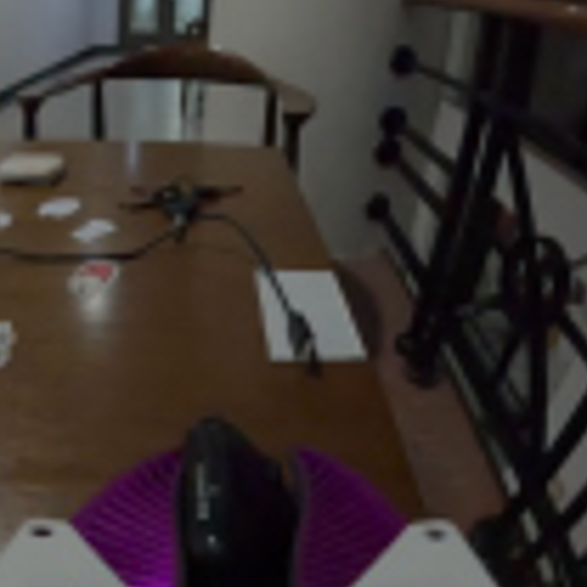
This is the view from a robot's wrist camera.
From where this photo was taken, how far away is pixel <285, 222>, in metres? Tell me briefly.
Answer: It's about 0.45 meters away.
From where this photo was taken, how far away is pixel <19, 76>, in metres? Tell me briefly.
Answer: It's about 3.60 meters away.
From where this photo was taken, how far away is pixel <414, 93>, in metres? Tell me briefly.
Answer: It's about 1.40 meters away.
From where this photo was taken, how far away is pixel <476, 488>, in metres? Tell me briefly.
Answer: It's about 0.93 meters away.
From where this photo was taken, how far away is pixel <8, 64>, in metres? Tell me briefly.
Answer: It's about 3.33 meters away.
